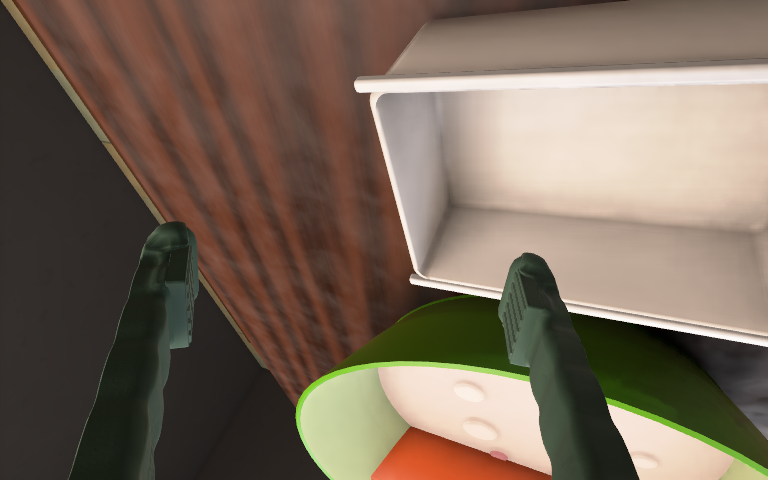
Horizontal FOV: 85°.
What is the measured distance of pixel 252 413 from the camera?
3.141 m

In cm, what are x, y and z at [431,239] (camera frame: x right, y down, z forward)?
(3.4, 0.0, 29.8)

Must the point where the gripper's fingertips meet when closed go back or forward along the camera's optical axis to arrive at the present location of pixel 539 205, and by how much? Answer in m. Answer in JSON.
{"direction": "forward", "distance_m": 0.124}

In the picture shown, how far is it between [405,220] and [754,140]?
0.187 m

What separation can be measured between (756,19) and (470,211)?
18.7 cm

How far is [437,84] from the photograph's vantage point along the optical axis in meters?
0.176

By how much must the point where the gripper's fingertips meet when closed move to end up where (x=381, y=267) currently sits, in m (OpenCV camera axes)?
(0.008, 0.015, 0.265)

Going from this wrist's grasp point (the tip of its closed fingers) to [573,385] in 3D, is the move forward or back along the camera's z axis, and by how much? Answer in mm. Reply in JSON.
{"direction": "back", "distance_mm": 66}

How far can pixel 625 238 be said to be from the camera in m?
0.269

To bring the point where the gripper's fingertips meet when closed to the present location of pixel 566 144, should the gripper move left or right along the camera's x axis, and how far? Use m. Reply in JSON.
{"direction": "right", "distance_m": 0.123}

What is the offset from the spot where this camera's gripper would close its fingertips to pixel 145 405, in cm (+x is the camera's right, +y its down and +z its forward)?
(-4.0, 2.2, -8.7)

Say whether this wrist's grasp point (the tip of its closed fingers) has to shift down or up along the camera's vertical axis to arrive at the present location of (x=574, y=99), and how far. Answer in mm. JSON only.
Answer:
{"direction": "up", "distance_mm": 93}

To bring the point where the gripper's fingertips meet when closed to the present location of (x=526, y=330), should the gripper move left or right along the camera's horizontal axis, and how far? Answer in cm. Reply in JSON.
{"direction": "right", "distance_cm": 6.0}

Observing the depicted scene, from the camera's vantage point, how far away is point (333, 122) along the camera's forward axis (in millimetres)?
322

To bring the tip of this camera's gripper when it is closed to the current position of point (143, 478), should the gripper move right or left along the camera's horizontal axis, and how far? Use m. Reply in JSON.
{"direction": "left", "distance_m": 0.035}

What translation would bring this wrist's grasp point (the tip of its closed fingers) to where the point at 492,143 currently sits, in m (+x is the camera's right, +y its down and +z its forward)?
(0.083, -0.077, 0.102)

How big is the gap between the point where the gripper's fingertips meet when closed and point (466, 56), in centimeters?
10.9

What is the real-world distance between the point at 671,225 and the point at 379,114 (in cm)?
20.3

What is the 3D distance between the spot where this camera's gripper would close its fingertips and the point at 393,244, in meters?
0.229

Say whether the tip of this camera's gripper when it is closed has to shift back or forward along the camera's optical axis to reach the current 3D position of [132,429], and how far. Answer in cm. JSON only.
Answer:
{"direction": "back", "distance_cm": 9.5}
